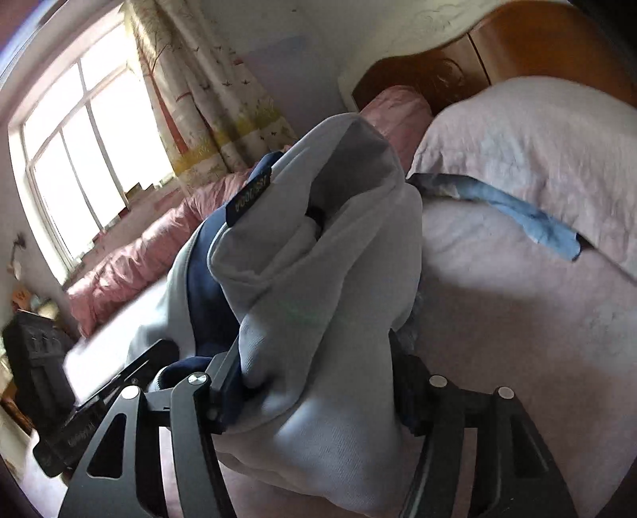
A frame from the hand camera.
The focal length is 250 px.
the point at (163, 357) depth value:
13cm
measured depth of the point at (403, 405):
7cm
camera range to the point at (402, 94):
47cm
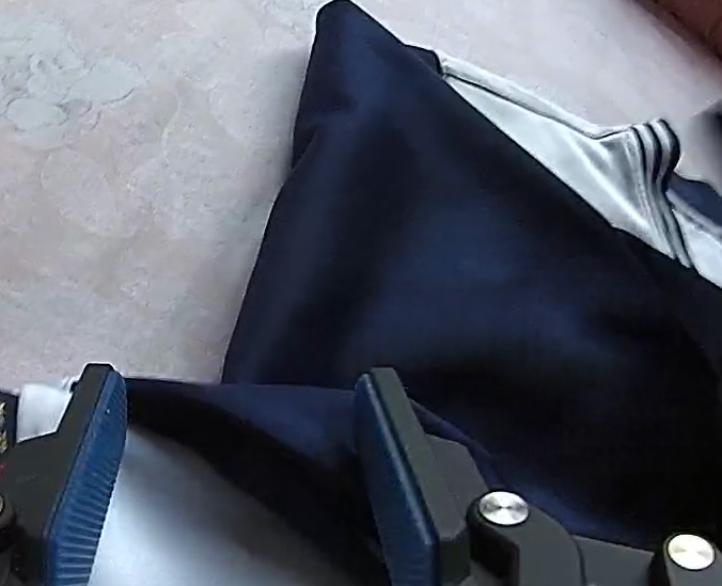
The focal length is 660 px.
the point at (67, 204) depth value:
17cm
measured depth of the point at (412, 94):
24cm
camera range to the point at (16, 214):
16cm
